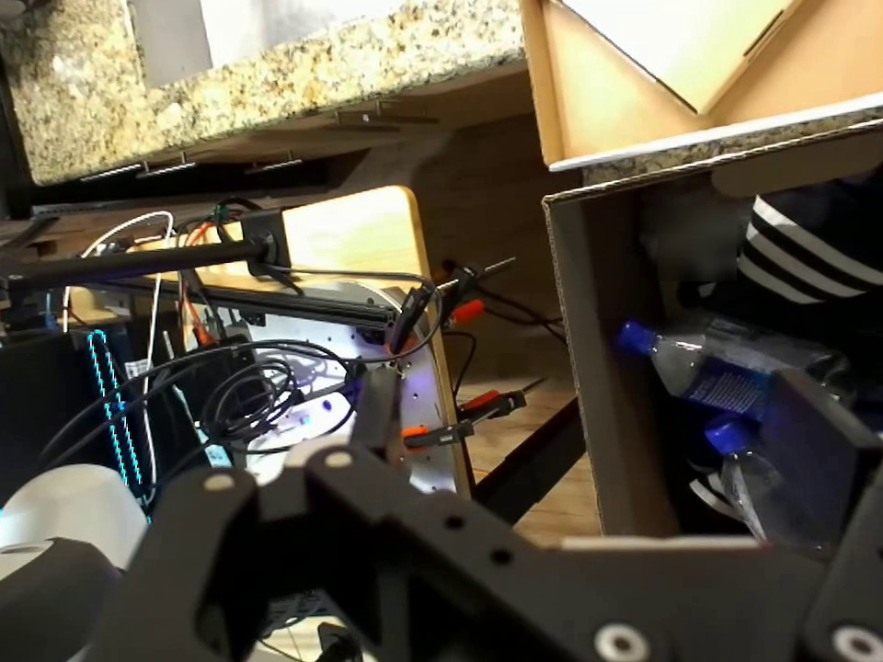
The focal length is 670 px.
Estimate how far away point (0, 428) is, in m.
0.85
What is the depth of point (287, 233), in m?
0.89
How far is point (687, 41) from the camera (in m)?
0.61
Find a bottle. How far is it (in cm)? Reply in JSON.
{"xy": [716, 357], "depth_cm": 51.1}
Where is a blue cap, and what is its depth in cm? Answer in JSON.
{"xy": [637, 336], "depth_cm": 52.9}
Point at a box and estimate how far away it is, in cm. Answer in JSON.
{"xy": [834, 67], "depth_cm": 58.1}
